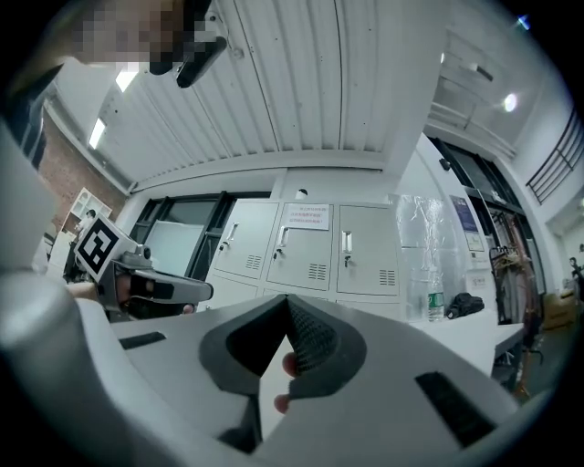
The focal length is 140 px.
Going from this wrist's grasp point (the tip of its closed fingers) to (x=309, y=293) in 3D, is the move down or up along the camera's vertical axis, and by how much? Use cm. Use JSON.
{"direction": "down", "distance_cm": 19.8}

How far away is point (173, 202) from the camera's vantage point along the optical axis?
8.137 ft

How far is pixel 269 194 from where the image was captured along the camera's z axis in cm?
188.5

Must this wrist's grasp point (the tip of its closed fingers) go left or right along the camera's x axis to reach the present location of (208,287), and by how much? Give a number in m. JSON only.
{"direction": "left", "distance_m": 0.105}

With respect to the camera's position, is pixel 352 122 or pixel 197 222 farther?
pixel 197 222

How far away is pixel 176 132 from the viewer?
54.34 inches

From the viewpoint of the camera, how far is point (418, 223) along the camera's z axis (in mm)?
585

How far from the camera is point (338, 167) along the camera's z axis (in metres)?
1.470

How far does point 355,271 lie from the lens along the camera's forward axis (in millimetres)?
521

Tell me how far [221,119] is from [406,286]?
215.7cm

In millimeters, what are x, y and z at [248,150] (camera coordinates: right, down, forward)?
(-551, -1054, 1659)

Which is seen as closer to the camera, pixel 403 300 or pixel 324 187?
pixel 403 300

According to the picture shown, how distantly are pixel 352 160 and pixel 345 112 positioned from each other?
503mm

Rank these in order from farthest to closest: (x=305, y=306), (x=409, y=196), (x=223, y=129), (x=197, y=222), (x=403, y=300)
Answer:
(x=197, y=222), (x=223, y=129), (x=409, y=196), (x=403, y=300), (x=305, y=306)

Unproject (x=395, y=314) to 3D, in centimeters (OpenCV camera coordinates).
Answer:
(40.3, 32.3, 40.4)

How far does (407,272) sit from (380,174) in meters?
1.253

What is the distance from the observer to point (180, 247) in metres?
1.775

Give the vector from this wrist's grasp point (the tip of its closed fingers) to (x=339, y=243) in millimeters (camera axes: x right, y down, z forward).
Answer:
(227, 10, 483)

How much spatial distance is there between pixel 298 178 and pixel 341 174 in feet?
1.571

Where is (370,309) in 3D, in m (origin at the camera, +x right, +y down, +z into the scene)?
(0.305, 0.301, 0.435)

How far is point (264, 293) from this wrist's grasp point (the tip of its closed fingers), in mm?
496

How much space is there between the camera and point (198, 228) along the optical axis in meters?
1.847

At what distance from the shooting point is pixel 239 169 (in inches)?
65.62

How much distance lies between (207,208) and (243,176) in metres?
0.916

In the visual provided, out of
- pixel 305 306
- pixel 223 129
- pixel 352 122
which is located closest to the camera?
pixel 305 306

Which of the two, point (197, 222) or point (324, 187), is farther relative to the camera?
point (197, 222)

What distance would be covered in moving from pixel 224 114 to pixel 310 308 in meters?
1.917
